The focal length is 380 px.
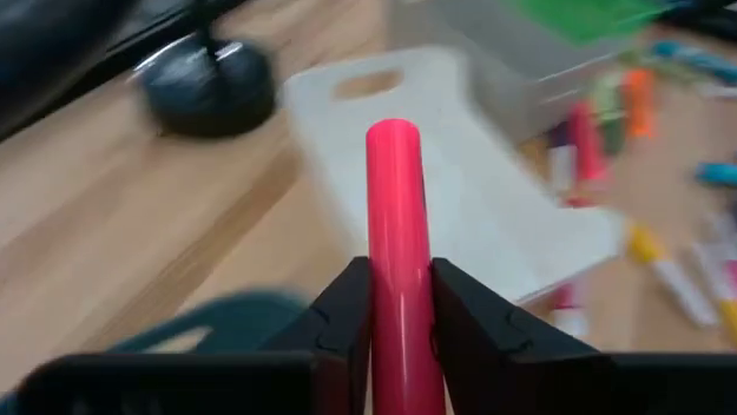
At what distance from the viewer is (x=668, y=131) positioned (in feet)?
1.247

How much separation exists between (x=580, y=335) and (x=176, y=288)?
263mm

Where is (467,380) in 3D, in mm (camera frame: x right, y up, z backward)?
(20, -34, -75)

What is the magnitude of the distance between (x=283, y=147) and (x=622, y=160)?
306 mm

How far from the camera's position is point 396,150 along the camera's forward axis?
0.370ft

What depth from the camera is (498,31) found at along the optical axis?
1.493ft

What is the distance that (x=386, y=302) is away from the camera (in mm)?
92

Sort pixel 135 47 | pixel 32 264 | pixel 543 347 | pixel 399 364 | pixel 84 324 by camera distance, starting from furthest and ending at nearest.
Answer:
pixel 135 47 → pixel 32 264 → pixel 84 324 → pixel 399 364 → pixel 543 347

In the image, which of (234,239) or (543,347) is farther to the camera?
(234,239)

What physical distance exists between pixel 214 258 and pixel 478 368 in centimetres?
22.8

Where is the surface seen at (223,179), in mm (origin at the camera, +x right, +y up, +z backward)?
(-115, 22, -301)

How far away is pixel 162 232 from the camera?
0.268 m

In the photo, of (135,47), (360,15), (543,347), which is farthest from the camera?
(360,15)

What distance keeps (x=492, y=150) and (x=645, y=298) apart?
14.9 centimetres

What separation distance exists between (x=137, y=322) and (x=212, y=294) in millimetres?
45

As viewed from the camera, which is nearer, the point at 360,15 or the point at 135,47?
the point at 135,47

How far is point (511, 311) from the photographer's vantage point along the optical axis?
0.073m

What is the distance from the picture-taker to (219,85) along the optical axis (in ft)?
1.058

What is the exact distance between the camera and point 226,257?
26.0cm

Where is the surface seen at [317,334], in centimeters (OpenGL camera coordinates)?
(-0.9, -2.1, -6.4)

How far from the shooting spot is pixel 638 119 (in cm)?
38.0

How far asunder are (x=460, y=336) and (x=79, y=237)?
0.285m
